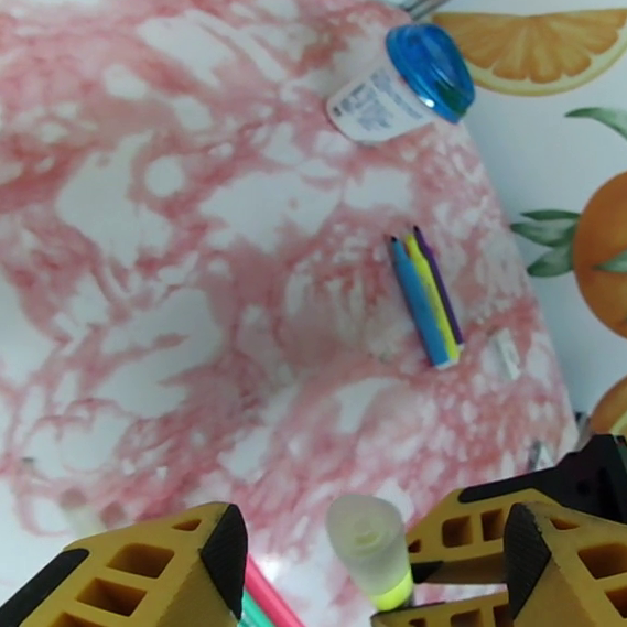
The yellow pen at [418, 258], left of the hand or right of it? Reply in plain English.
For the yellow pen at [418, 258], it's right.
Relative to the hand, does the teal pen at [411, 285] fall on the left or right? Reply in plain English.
Going by the photo, right.
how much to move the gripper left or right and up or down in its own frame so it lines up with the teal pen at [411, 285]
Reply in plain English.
In the gripper's own frame, pointing the fingers straight at the teal pen at [411, 285] calls for a shift of 1.2 inches to the right and 3.6 inches down.
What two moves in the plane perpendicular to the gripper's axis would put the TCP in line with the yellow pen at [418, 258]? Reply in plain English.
It's 1.4 inches to the right and 3.0 inches down.
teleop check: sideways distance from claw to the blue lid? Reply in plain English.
Approximately 1.5 inches to the right.
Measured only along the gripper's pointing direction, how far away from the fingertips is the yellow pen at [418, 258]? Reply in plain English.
12.8 inches more.
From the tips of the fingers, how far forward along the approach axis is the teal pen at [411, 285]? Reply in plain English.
11.8 inches more.
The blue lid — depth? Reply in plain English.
About 13.0 inches from the camera.
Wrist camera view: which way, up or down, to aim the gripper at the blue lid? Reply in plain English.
I'd say up.
